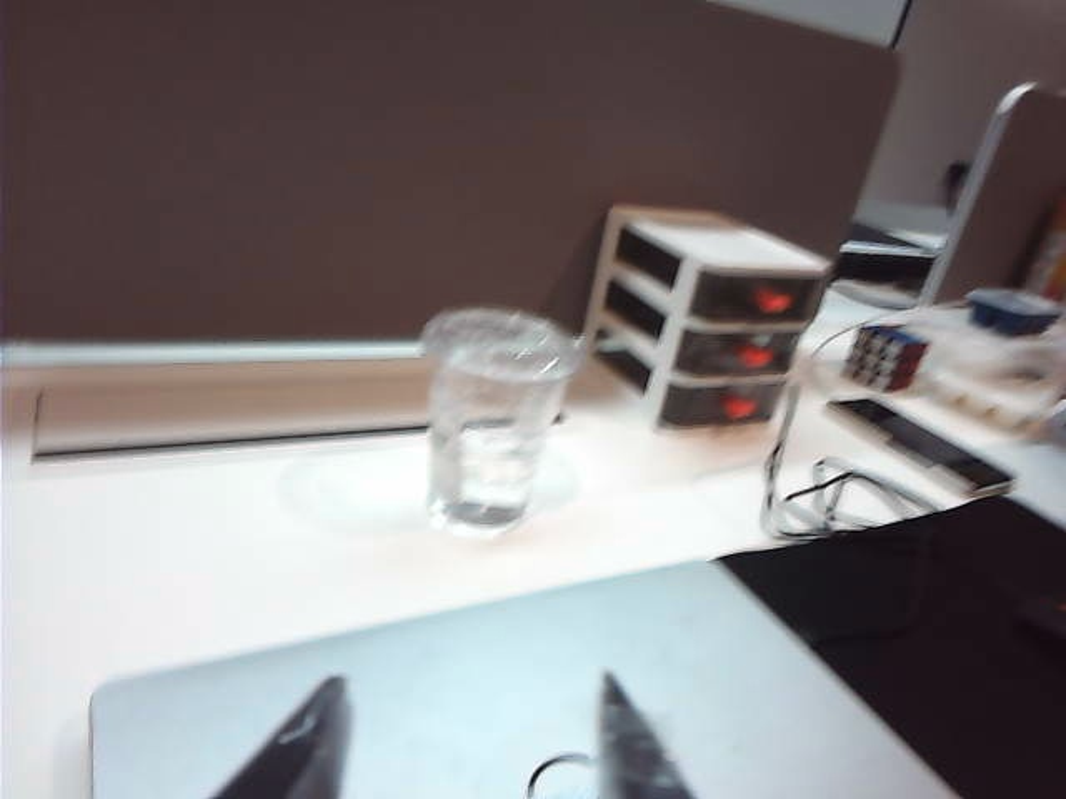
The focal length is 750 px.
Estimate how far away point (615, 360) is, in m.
0.72
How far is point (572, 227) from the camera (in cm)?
69.0
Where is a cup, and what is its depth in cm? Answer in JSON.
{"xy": [505, 362], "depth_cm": 41.7}
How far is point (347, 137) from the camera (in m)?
0.57
